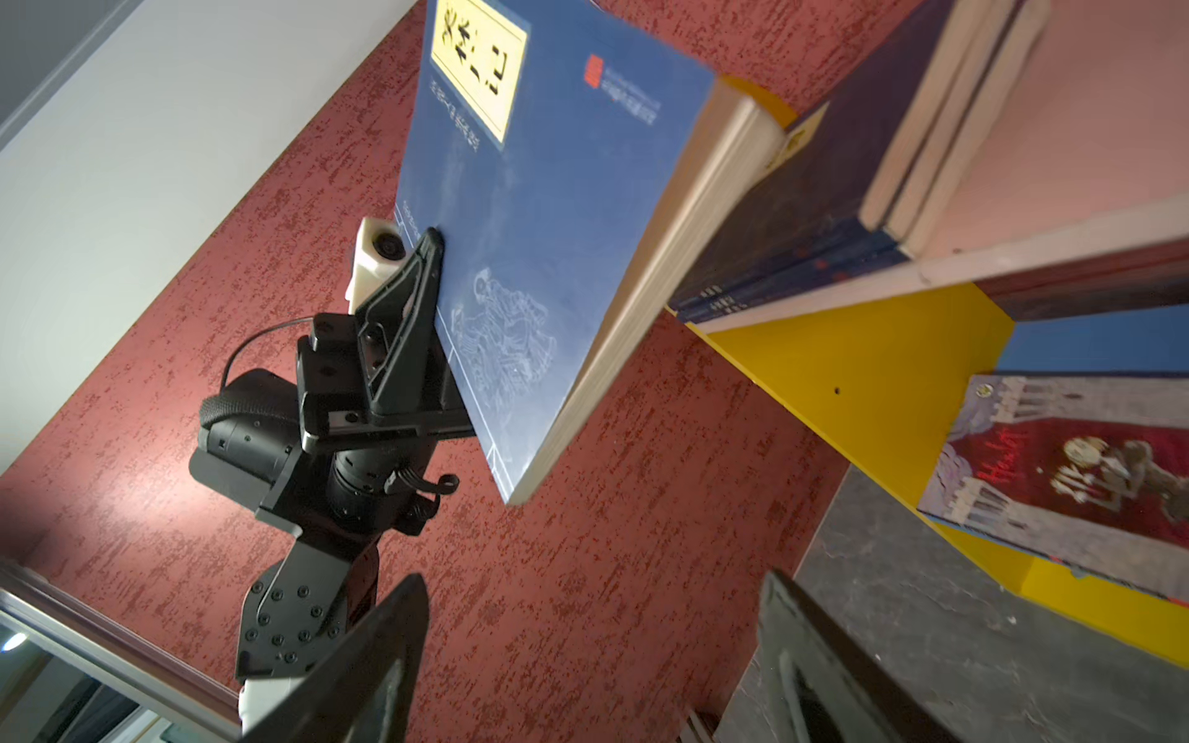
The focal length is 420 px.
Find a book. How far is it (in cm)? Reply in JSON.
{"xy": [1062, 462], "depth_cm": 30.2}
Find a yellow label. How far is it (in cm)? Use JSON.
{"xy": [477, 50], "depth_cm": 15.2}
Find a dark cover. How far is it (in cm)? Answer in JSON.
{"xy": [794, 212], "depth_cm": 21.0}
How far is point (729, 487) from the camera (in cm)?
67.9
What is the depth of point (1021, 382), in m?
0.35
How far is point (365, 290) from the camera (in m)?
0.27
